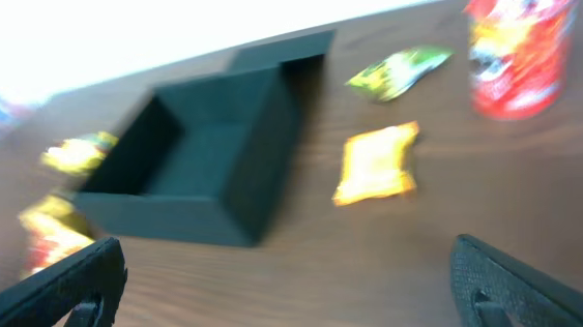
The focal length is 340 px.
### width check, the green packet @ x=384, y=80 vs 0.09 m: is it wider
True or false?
false

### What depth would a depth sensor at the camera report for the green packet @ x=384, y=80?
Depth: 0.374 m.

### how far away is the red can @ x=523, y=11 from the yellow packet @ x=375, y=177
Roughly 0.176 m in a straight line.

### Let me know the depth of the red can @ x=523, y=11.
That's 0.264 m.

